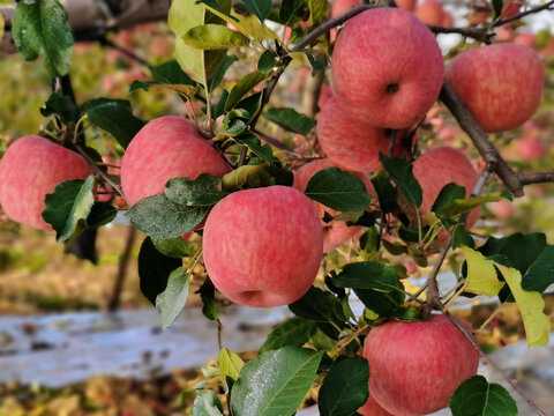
What is the distance between the camera and the green leaf @ (528, 307)? Report lengths in inches. No need to be exact.
22
Could you tell me how far apart the green leaf @ (528, 307) and the apple with stem @ (263, 245) really are? Report lengths in inches. No need to be exact.
7
How broad is the apple with stem @ (263, 245)? Report lengths in inches. No need to be exact.
3
Checking: how far is the apple with stem @ (263, 245) from my camera right now? Report lengths in inches. No need to be exact.
22
